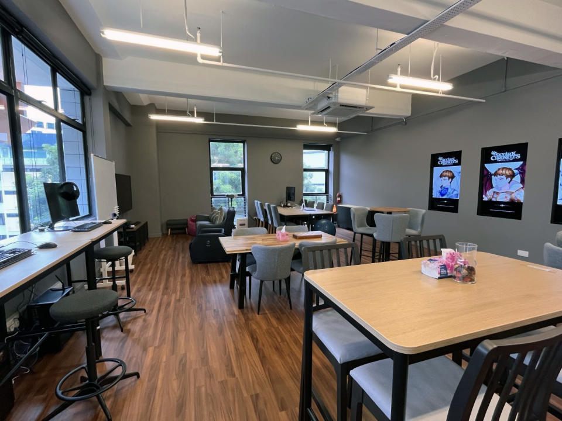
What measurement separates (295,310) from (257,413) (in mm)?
1385

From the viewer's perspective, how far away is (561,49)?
3.10m

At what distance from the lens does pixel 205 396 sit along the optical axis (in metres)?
1.77

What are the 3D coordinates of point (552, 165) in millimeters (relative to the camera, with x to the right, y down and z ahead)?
(4027, -673, 3814)

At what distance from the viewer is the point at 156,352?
7.28 feet

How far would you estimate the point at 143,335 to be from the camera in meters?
2.47

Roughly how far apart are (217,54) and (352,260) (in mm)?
2448

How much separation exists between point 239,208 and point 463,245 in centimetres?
718

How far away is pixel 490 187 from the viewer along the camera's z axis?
15.1ft

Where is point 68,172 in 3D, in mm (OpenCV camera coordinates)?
(-3066, -554, 3713)

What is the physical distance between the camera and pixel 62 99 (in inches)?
136

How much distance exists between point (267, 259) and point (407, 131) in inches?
211

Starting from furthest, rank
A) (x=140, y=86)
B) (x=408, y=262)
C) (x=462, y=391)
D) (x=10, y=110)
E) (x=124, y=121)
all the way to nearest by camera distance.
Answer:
1. (x=124, y=121)
2. (x=140, y=86)
3. (x=10, y=110)
4. (x=408, y=262)
5. (x=462, y=391)

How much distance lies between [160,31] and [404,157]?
18.4 ft

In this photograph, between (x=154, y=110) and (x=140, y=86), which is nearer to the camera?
(x=140, y=86)

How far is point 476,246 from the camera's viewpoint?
1.60m

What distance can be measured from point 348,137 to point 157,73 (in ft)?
19.6

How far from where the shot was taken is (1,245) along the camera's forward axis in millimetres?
1911

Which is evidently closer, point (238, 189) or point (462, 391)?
point (462, 391)

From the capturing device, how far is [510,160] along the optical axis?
170 inches

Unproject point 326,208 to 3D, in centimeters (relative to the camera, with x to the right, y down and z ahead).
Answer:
(121, -5, 677)

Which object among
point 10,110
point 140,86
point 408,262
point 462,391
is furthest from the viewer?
point 140,86

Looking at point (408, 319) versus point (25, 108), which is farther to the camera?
point (25, 108)
